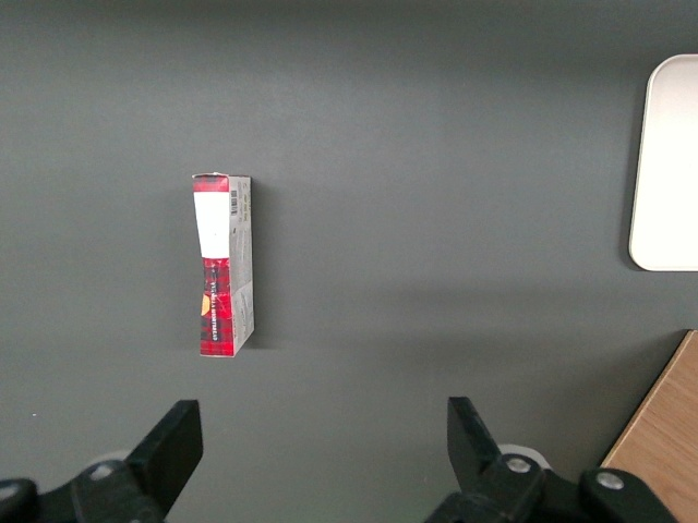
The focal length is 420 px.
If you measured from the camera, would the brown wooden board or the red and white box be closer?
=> the red and white box
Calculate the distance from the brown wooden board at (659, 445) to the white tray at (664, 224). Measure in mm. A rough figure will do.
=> 286 mm
